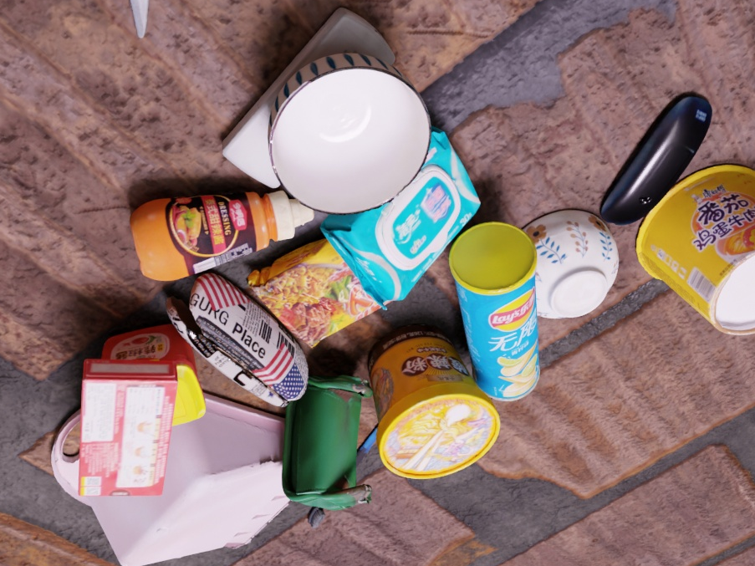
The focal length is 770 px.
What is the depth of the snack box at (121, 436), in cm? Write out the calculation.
Opposite edges: (126, 360), (126, 495)
Real span parallel to the image plane ~ 11.7 cm
Span in pixels = 495 - 360 = 135 px
Distance = focal length * real span / span in pixels = 770 * 11.7 / 135 = 66.7 cm
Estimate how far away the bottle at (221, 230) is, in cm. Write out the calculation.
Opposite edges: (134, 245), (314, 215)
Real span parallel to the image plane ~ 15.0 cm
Span in pixels = sqrt((314 - 134)**2 + (245 - 215)**2) = 182 px
Distance = focal length * real span / span in pixels = 770 * 15.0 / 182 = 63.5 cm
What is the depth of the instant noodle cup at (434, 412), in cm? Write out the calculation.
Opposite edges: (425, 328), (425, 478)
Real span parallel to the image plane ~ 15.0 cm
Span in pixels = 478 - 328 = 150 px
Distance = focal length * real span / span in pixels = 770 * 15.0 / 150 = 77.0 cm
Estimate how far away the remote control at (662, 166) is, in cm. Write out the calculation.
Opposite edges: (702, 96), (614, 224)
Real span parallel to the image plane ~ 14.1 cm
Span in pixels = sqrt((702 - 614)**2 + (224 - 96)**2) = 155 px
Distance = focal length * real span / span in pixels = 770 * 14.1 / 155 = 70.0 cm
